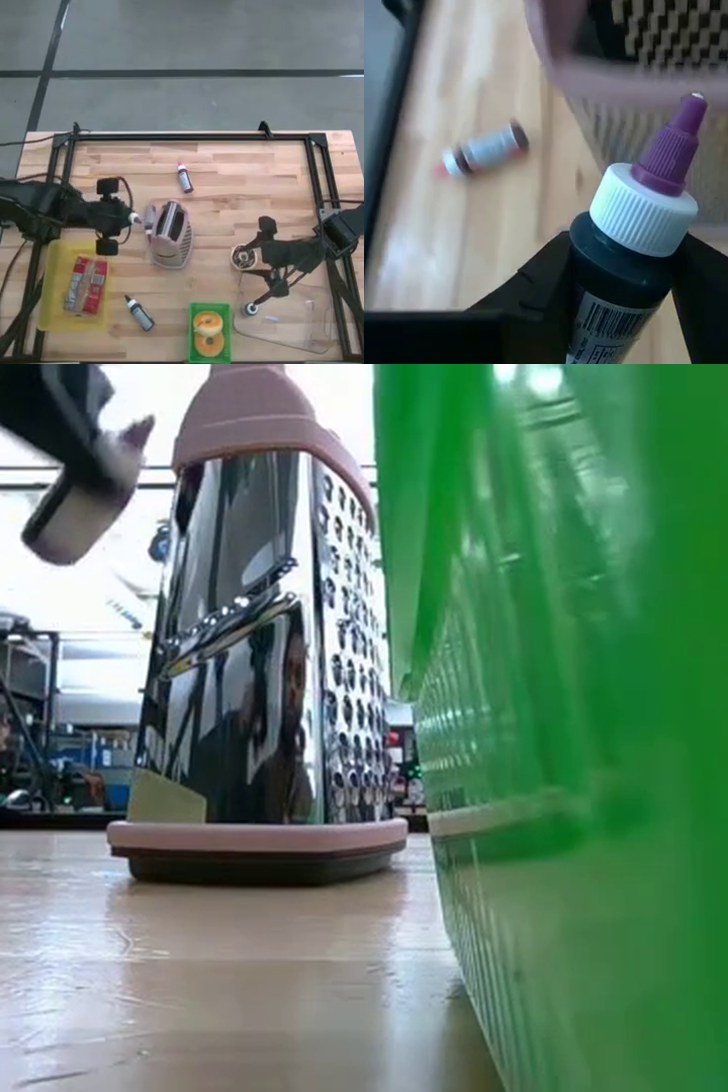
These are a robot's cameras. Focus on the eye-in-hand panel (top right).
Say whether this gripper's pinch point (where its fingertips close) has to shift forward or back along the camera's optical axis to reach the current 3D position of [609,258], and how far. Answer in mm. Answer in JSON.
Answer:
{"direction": "back", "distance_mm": 28}

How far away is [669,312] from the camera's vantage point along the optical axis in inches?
10.70

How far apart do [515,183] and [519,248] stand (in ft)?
0.245

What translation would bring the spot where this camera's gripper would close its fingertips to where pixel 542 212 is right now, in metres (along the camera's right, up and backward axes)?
(-0.029, -0.012, -0.252)

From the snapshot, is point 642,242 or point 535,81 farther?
point 535,81

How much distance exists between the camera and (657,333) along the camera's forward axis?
0.889 feet

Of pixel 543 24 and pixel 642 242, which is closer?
pixel 642 242

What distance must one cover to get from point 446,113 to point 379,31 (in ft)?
7.055

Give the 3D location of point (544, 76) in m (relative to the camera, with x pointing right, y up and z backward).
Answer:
(0.000, 0.133, -0.416)

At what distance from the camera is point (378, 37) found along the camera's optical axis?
220.8 centimetres

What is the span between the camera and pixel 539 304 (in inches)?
2.38

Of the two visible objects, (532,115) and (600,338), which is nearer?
(600,338)

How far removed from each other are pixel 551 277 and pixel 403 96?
51.3cm

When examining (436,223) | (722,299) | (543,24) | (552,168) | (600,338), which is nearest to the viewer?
(722,299)

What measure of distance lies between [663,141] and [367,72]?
7.965 feet

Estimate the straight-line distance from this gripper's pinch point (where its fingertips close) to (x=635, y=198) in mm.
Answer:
36

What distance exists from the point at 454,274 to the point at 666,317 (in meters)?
0.233

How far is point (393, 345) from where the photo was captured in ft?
0.125

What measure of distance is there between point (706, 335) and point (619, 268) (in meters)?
0.025

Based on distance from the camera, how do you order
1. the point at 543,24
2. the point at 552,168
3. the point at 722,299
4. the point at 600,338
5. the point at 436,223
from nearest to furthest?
1. the point at 722,299
2. the point at 600,338
3. the point at 543,24
4. the point at 552,168
5. the point at 436,223

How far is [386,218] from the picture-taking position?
1.490ft

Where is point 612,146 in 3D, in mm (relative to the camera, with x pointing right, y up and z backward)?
(41, 22, -199)

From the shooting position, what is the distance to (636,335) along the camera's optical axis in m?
0.086

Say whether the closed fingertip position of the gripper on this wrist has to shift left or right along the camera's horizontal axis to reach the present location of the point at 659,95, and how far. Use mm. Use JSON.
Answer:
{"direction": "right", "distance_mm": 21}

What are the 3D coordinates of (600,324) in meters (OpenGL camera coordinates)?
(0.014, -0.036, -0.081)

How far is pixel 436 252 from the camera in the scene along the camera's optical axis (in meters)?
0.403

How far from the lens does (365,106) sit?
6.724 feet
